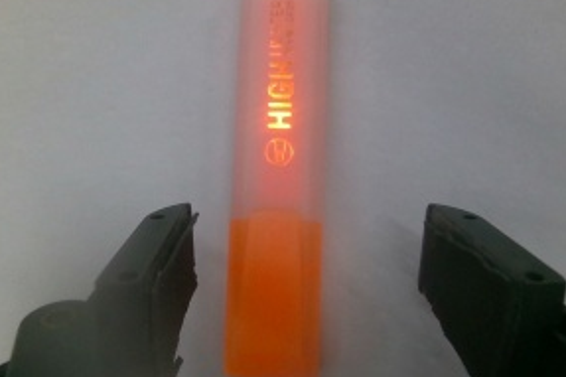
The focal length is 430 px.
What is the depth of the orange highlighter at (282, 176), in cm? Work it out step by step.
Physical size ≈ 2.4 cm
Opposite edges: (234, 175), (320, 177)
Size in the image = √((320 − 234)² + (177 − 175)²) = 86 px
Distance = focal length × physical size ÷ size in the image = 430 × 2.4 ÷ 86 = 12.0 cm
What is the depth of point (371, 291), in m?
0.117
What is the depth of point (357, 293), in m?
0.118
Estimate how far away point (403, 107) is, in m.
0.124
